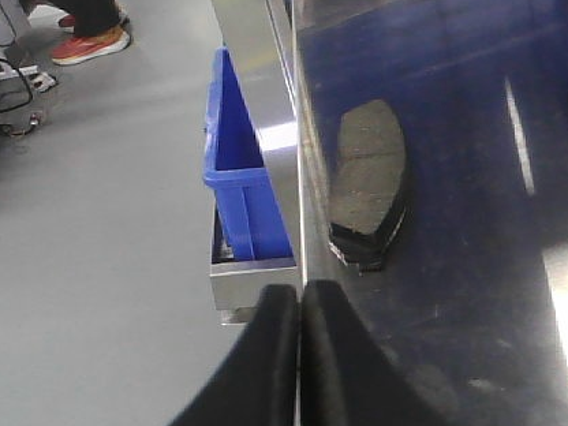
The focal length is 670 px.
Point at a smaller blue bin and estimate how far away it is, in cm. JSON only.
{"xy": [235, 172], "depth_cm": 83.0}
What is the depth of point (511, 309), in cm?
25.5
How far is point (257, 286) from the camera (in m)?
0.918
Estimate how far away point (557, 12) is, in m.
0.410
